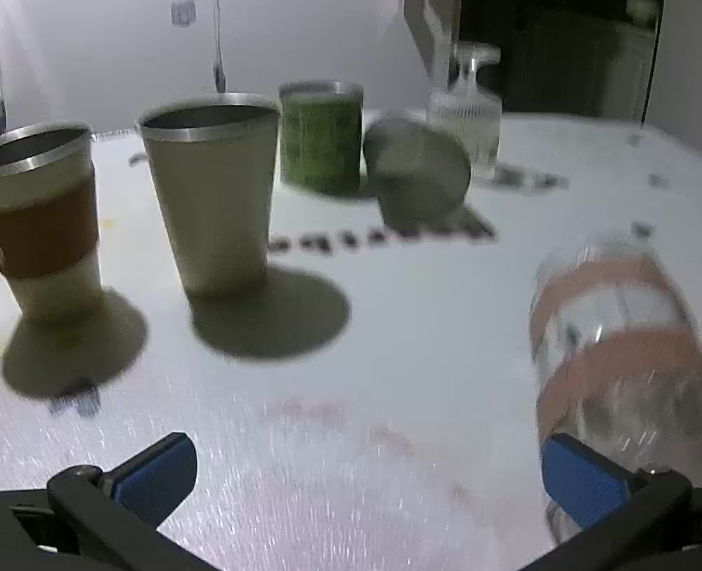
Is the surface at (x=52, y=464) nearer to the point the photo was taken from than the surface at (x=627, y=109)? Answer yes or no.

Yes

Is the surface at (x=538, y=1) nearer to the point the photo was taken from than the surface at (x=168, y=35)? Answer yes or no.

No

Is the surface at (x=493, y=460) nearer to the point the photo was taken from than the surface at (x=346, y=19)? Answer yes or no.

Yes

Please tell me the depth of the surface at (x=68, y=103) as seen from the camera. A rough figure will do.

43 inches

